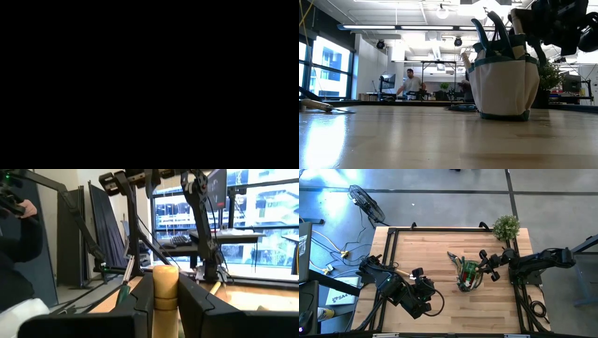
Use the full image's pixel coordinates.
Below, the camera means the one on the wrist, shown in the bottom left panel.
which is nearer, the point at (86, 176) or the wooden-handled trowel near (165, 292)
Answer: The wooden-handled trowel near (165, 292)
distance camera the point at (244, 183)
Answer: 304 centimeters
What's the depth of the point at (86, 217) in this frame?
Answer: 292 centimeters
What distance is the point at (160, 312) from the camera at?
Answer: 9 centimeters
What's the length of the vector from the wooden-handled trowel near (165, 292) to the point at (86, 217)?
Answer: 319 centimeters
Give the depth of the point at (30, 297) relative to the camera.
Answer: 64 centimeters
